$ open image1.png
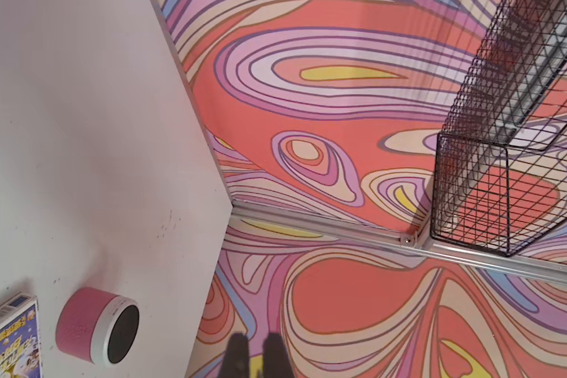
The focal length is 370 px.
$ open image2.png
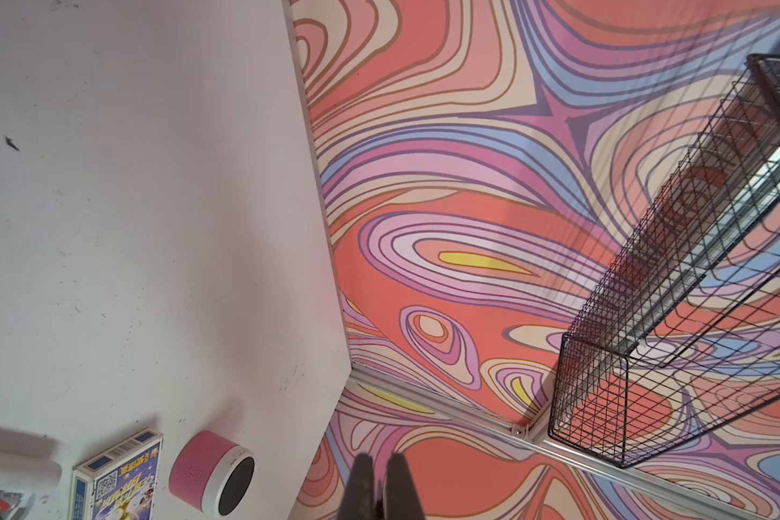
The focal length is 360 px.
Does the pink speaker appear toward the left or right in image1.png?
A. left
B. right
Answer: A
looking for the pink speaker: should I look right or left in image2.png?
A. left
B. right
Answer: A
